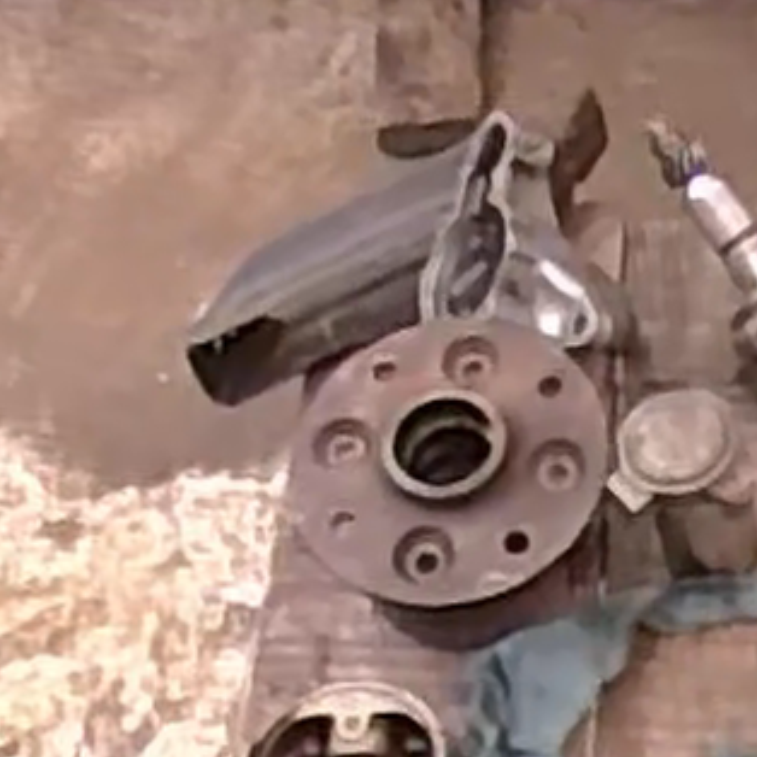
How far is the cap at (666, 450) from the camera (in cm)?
85.9
